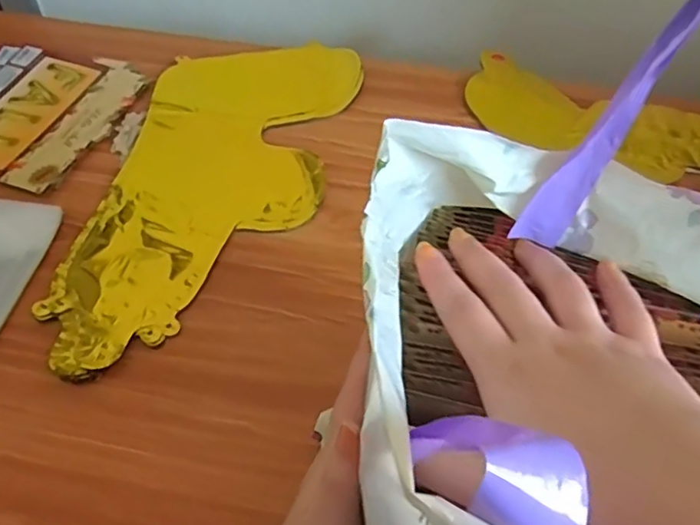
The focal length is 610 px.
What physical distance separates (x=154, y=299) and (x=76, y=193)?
0.149 m

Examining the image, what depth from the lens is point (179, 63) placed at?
0.670m

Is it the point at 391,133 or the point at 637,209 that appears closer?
the point at 391,133

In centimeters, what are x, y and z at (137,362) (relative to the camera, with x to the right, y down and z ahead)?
(-16.1, 7.6, 45.7)

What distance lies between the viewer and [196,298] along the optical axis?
0.494m

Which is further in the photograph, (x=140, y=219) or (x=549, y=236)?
(x=140, y=219)

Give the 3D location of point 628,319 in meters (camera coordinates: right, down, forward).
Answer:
(0.127, 0.026, 0.278)

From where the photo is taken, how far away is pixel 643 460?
0.210m

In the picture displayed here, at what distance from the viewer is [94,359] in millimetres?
448

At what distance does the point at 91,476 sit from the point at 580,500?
1.153ft

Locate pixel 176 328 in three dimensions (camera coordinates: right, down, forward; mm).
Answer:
(-138, 52, 476)

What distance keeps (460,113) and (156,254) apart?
1.153ft

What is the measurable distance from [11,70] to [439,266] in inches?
22.84

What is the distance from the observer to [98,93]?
0.634 m

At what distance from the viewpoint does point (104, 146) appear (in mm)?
594

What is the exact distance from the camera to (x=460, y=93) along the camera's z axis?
0.673 meters

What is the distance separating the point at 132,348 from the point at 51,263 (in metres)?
0.117

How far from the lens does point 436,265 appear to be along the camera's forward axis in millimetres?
301

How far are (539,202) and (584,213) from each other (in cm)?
2.6

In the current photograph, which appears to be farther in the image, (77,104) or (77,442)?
(77,104)

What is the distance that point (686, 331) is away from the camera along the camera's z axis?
298 millimetres

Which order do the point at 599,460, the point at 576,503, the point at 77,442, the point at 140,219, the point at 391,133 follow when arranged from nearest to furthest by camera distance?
1. the point at 576,503
2. the point at 599,460
3. the point at 391,133
4. the point at 77,442
5. the point at 140,219

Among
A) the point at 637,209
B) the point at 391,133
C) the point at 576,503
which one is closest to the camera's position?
the point at 576,503
